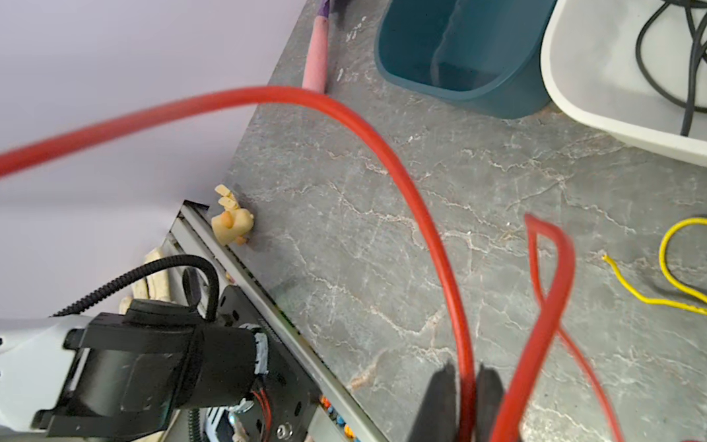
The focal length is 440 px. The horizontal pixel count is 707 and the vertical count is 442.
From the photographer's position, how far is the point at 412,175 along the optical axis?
38.8 cm

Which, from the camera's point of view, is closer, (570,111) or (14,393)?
(570,111)

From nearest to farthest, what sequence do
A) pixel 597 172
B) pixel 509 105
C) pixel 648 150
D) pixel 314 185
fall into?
pixel 648 150 → pixel 597 172 → pixel 509 105 → pixel 314 185

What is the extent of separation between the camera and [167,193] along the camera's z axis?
0.722m

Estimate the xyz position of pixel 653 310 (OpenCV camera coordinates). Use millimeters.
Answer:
(162, 47, 221)

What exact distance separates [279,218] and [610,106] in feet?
1.239

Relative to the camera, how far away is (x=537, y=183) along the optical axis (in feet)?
0.950

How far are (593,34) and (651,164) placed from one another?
0.282 feet

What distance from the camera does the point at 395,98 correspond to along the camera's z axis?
0.433 metres

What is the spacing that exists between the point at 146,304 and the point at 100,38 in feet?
1.188

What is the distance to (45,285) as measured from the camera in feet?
2.294

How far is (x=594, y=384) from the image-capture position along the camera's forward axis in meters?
0.240

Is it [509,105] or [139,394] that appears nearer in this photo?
[509,105]

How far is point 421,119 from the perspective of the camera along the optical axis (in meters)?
0.396

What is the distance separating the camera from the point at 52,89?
0.603 meters

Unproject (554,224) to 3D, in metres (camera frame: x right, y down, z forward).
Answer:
(0.128, 0.003, 0.268)

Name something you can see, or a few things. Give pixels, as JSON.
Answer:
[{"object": "red cable", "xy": [418, 199]}]

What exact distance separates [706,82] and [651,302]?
0.123 m
